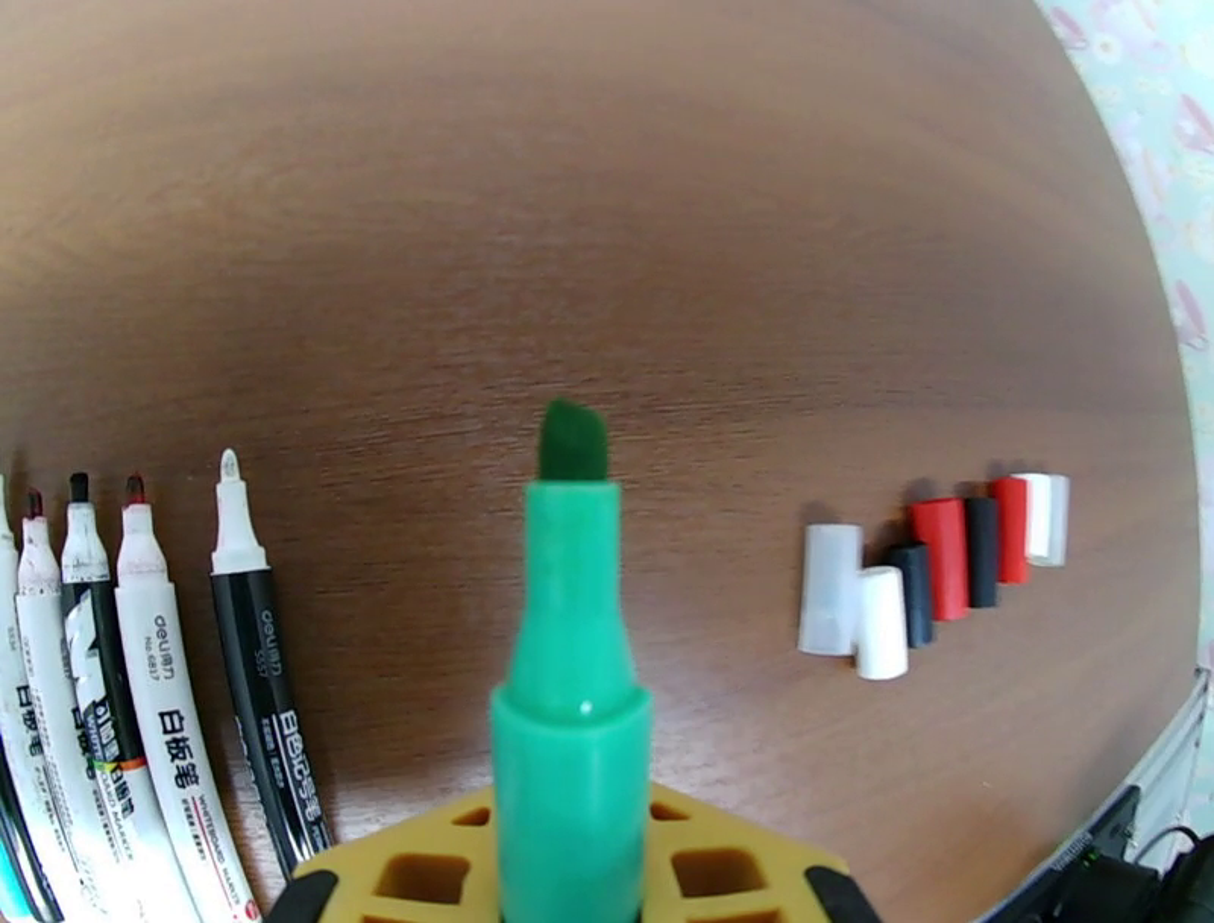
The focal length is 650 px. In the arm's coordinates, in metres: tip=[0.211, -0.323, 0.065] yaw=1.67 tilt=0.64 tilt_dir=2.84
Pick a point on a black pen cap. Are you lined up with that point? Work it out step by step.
Black pen cap: at (908, 556)
Going straight down, the gripper lands at: (516, 709)
Offset right in the image ~ 0.114 m
Offset up in the image ~ 0.035 m
Image right, in the arm's axes = (cos(yaw), sin(yaw)) = (cos(1.67), sin(1.67)) = (-0.099, 0.995)
Image up, in the arm's axes = (-sin(yaw), cos(yaw)) = (-0.995, -0.099)
Move = offset right * image right + offset up * image up = 0.114 * (-0.099, 0.995) + 0.035 * (-0.995, -0.099) = (-0.046, 0.110) m
Goal = tip + move = (0.211, -0.323) + (-0.046, 0.110) = (0.165, -0.213) m
Length of the move = sqrt((-0.046)**2 + 0.110**2) = 0.119 m
Lined up (within 0.02 m)? 0.119 >= 0.02, so no
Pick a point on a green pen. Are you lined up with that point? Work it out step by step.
Green pen: at (571, 712)
Going straight down, the gripper lands at: (516, 709)
Offset right in the image ~ -0.015 m, ignoring height (the point only appears right of the landing spot because of the viewpoint)
Offset up in the image ~ 0.026 m
Image right, in the arm's axes = (cos(yaw), sin(yaw)) = (cos(1.67), sin(1.67)) = (-0.099, 0.995)
Image up, in the arm's axes = (-sin(yaw), cos(yaw)) = (-0.995, -0.099)
Move = offset right * image right + offset up * image up = -0.015 * (-0.099, 0.995) + 0.026 * (-0.995, -0.099) = (-0.024, -0.017) m
Goal = tip + move = (0.211, -0.323) + (-0.024, -0.017) = (0.187, -0.340) m
Length of the move = sqrt((-0.024)**2 + (-0.017)**2) = 0.029 m
Lined up (within 0.02 m)? 0.029 >= 0.02, so no
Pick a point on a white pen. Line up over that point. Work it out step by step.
White pen: at (94, 639)
Going straight down, the gripper lands at: (516, 709)
Offset right in the image ~ -0.100 m
Offset up in the image ~ 0.015 m
Image right, in the arm's axes = (cos(yaw), sin(yaw)) = (cos(1.67), sin(1.67)) = (-0.099, 0.995)
Image up, in the arm's axes = (-sin(yaw), cos(yaw)) = (-0.995, -0.099)
Move = offset right * image right + offset up * image up = -0.100 * (-0.099, 0.995) + 0.015 * (-0.995, -0.099) = (-0.005, -0.101) m
Goal = tip + move = (0.211, -0.323) + (-0.005, -0.101) = (0.206, -0.424) m
Length of the move = sqrt((-0.005)**2 + (-0.101)**2) = 0.101 m
Lined up before the move (within 0.02 m)? 0.101 >= 0.02, so no
